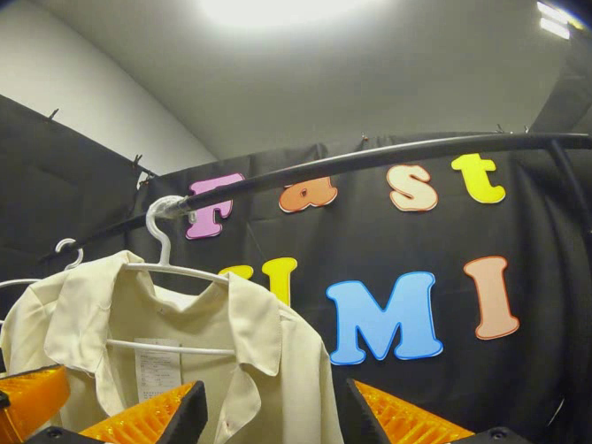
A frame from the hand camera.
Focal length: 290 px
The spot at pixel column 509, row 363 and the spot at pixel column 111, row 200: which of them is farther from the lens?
the spot at pixel column 111, row 200
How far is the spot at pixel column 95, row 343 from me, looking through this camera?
about 182 mm
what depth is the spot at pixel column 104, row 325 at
about 201 mm
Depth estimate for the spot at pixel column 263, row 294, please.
about 295 mm
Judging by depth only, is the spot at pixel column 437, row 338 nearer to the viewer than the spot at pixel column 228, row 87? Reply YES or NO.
YES
